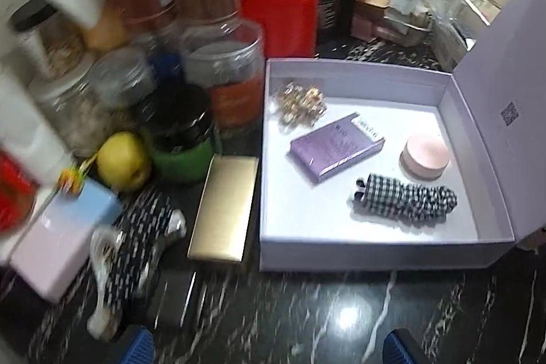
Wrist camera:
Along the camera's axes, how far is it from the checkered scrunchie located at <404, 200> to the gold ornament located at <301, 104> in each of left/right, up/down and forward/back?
86mm left, then 111mm up, then 63mm forward
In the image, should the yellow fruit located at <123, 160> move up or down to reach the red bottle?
up
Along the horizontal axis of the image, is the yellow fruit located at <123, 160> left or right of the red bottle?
left
